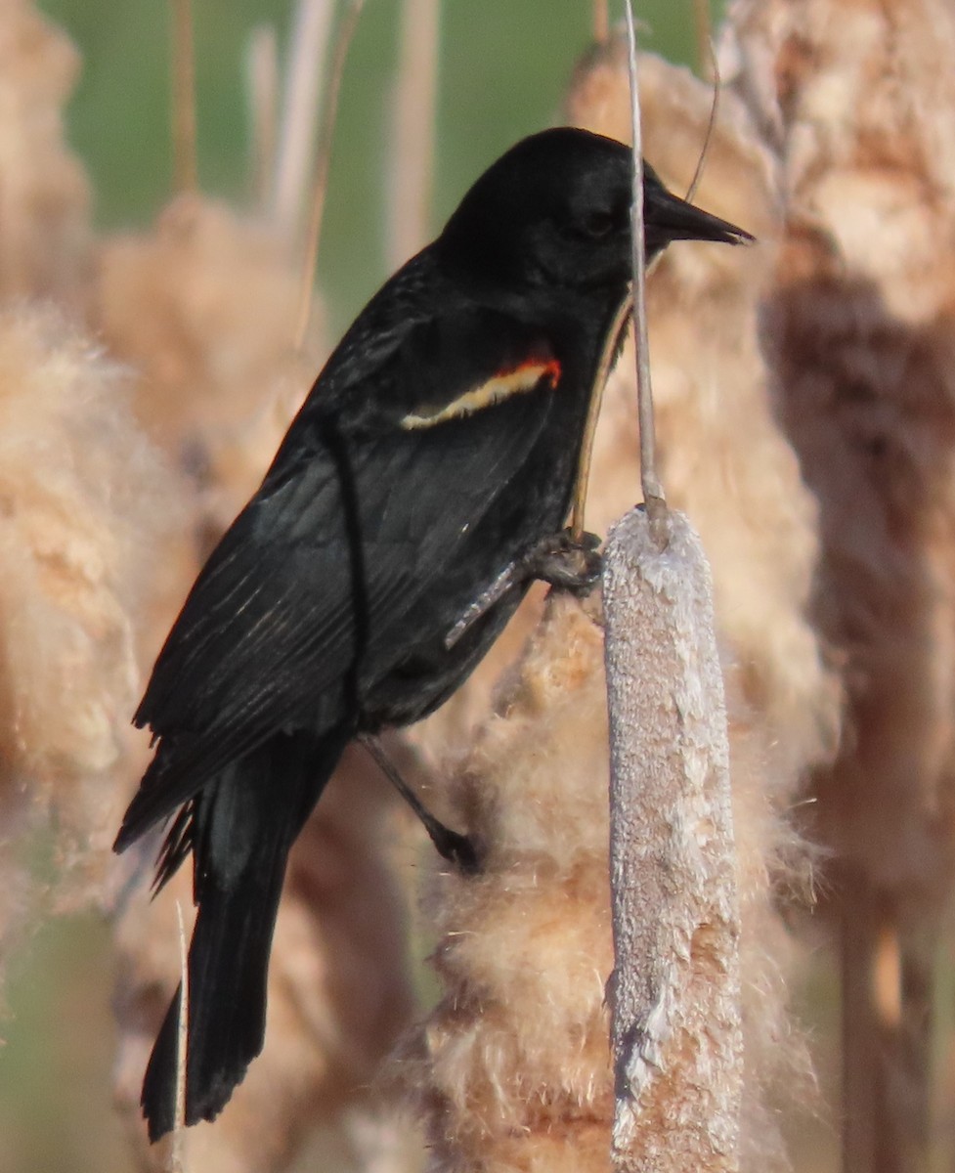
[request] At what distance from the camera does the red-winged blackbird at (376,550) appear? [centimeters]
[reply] Roughly 48.4cm
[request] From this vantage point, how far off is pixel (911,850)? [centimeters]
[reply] Roughly 43.0cm
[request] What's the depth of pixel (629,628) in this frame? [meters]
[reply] Roughly 0.314m
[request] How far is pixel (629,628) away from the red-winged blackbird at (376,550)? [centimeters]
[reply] Roughly 17.4cm
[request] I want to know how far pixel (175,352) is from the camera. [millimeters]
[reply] Roughly 478mm
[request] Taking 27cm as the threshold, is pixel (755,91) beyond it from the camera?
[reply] Yes
